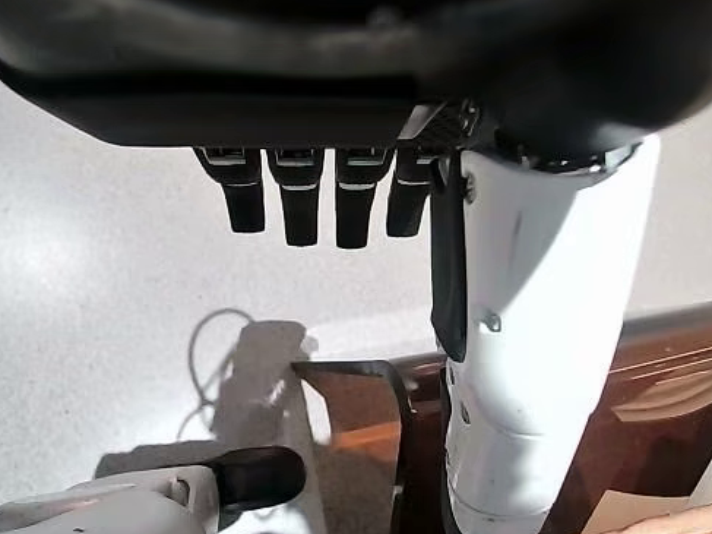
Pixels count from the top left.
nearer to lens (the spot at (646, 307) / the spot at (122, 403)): The spot at (122, 403)
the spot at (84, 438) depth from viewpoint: 52.0 centimeters
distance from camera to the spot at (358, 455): 58.5 centimeters
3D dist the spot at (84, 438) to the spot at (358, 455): 31.9 centimeters
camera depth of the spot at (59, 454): 50.9 centimeters
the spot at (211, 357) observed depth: 58.5 centimeters
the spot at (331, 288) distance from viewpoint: 65.9 centimeters
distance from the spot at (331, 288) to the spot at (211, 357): 18.4 centimeters
